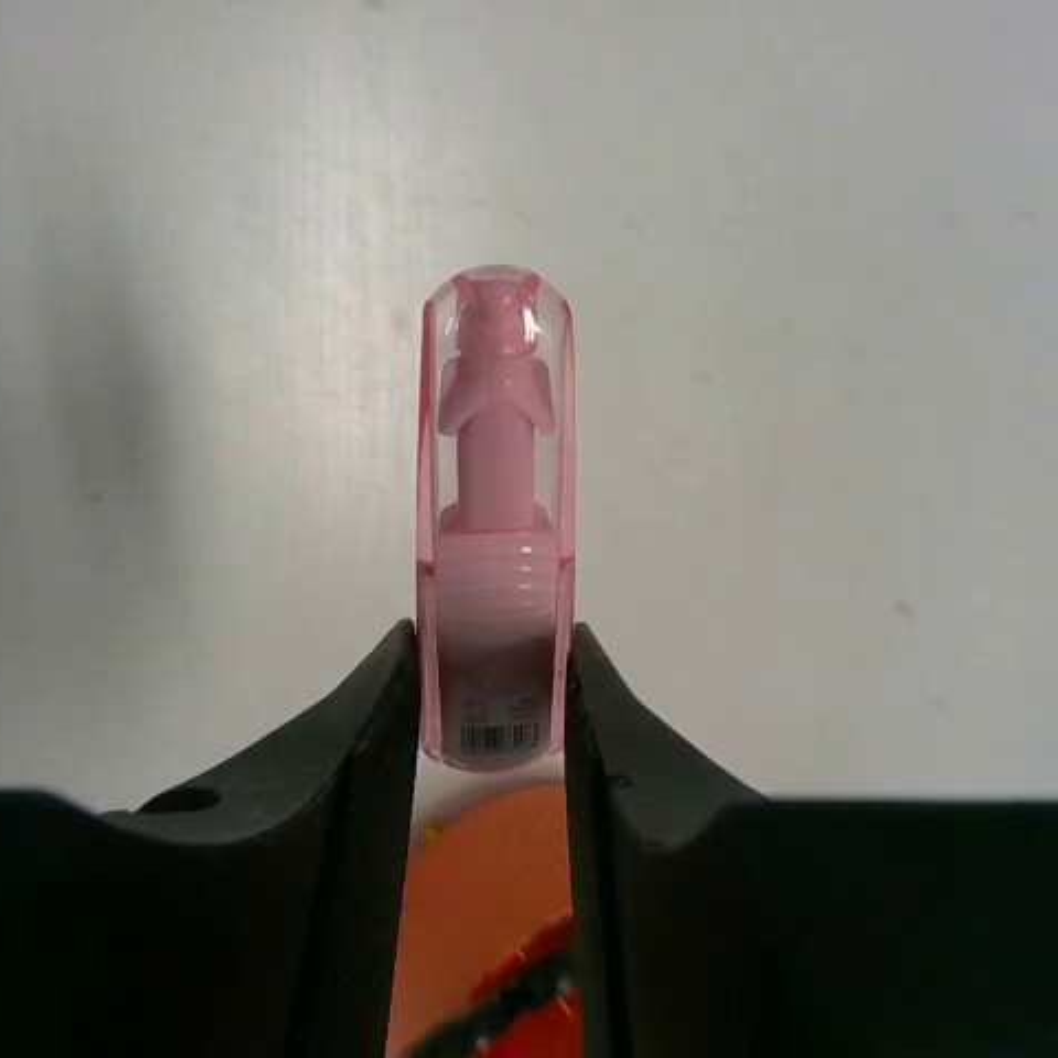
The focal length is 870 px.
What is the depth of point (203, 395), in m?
0.293
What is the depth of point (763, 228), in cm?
37.1
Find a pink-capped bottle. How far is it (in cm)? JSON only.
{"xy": [499, 340], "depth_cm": 12.0}
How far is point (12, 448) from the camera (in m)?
0.273
